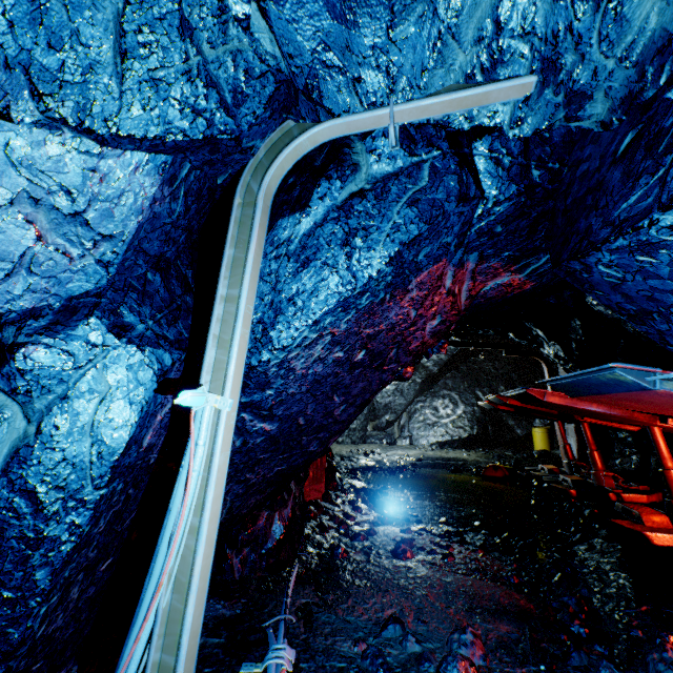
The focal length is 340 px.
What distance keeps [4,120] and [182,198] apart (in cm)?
81

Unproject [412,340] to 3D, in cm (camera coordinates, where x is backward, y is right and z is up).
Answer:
(-299, 68, -3)

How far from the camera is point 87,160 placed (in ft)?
5.31

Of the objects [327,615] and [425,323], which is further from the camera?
[327,615]

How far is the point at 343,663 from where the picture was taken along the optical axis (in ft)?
8.52

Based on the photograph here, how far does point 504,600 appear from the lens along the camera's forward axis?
138 inches

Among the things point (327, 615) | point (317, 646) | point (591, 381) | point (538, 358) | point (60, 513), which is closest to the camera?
point (60, 513)

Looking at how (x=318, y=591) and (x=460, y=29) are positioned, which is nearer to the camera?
(x=460, y=29)

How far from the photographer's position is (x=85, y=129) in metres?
1.51

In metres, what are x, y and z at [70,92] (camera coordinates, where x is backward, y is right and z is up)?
(-1.43, -1.13, 1.04)

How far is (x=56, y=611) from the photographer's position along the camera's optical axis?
1.96 m

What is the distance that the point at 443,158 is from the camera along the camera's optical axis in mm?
2150

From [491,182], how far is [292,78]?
4.70 feet

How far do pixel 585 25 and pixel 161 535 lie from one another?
3.14 meters

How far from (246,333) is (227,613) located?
2955 mm

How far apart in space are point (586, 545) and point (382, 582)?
350cm

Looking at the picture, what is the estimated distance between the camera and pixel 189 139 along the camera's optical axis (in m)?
1.74

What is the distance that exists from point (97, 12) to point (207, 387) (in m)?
1.71

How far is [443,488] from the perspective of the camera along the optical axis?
9234mm

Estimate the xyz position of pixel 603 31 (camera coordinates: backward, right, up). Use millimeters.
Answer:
(-1476, 1169, 1340)

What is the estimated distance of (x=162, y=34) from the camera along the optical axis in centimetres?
148

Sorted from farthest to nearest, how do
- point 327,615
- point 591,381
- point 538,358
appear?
point 538,358
point 591,381
point 327,615

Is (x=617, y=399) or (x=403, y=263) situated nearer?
(x=403, y=263)
